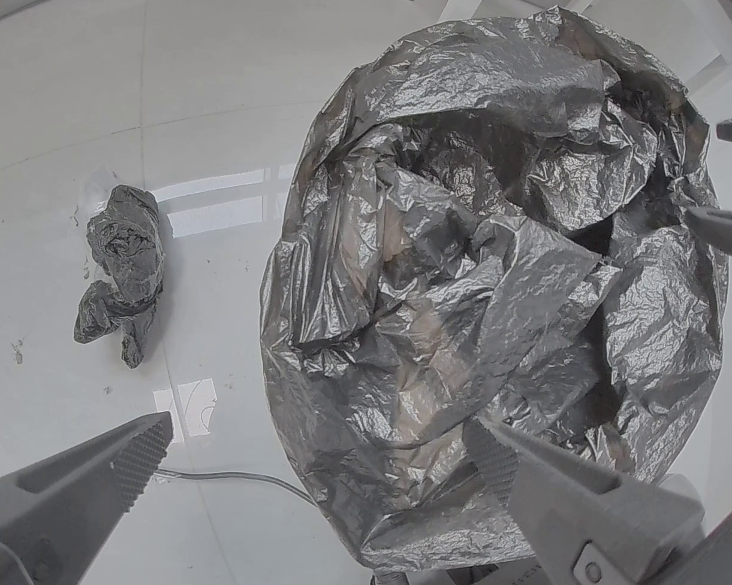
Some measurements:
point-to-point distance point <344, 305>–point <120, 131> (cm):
41.8
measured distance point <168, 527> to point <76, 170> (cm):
43.9
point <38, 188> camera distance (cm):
23.9
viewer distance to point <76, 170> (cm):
26.1
